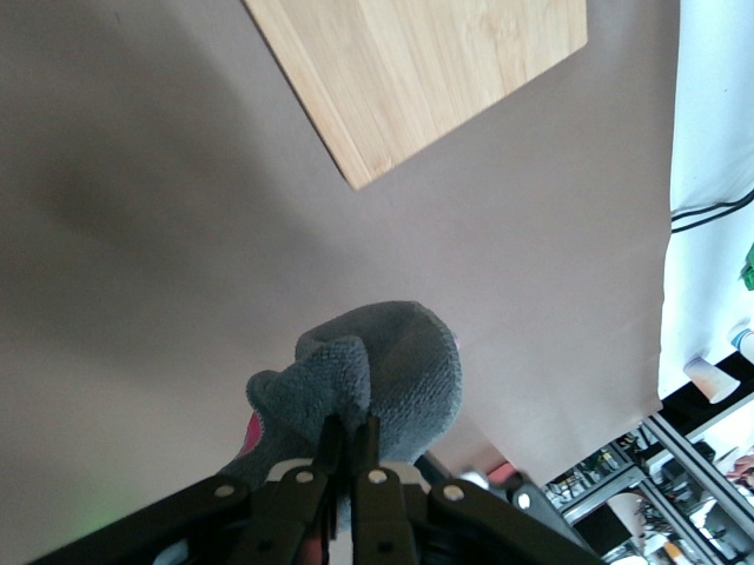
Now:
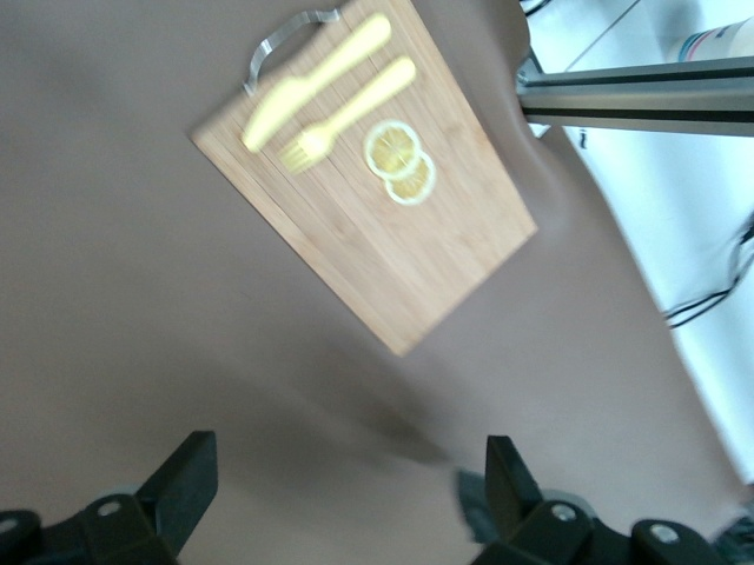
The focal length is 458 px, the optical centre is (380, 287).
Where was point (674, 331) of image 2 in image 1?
[671, 237]
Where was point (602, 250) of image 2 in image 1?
[644, 107]
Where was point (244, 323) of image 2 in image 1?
[111, 68]
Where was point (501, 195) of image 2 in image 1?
out of view
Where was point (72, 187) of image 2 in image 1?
out of view
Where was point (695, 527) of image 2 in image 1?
[599, 433]
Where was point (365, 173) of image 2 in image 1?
out of view
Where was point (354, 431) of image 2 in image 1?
[276, 283]
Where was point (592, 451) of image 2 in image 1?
[542, 352]
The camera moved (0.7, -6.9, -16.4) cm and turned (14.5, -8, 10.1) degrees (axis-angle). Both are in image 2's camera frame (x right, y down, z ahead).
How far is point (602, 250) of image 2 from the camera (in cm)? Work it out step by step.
In image 1: (644, 107)
Lens distortion: small
Corrected for the turn = (644, 107) rotated by (-14.5, 8, -10.1) degrees = (684, 173)
Shift in x = 684 − 602 = 82 px
Pixels from centre = 684 − 380 = 304 px
Depth = (focal length × move right − pixels from centre × move ahead) / shift = (458 × 0.7 − 304 × (-16.4)) / 82 = (320.6 − (-4985.6)) / 82 = 5306.2 / 82 = 64.7 cm
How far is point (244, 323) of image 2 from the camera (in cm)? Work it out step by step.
In image 1: (111, 68)
Lens distortion: small
Corrected for the turn = (111, 68) rotated by (-14.5, 8, -10.1) degrees = (186, 244)
Shift in y = 244 − 323 = -79 px
Pixels from centre = 244 − 287 = -43 px
Depth = (focal length × move down − pixels from centre × move ahead) / shift = (458 × (-6.9) − (-43) × (-16.4)) / (-79) = (-3160.2 − 705.2) / (-79) = -3865.4 / (-79) = 48.9 cm
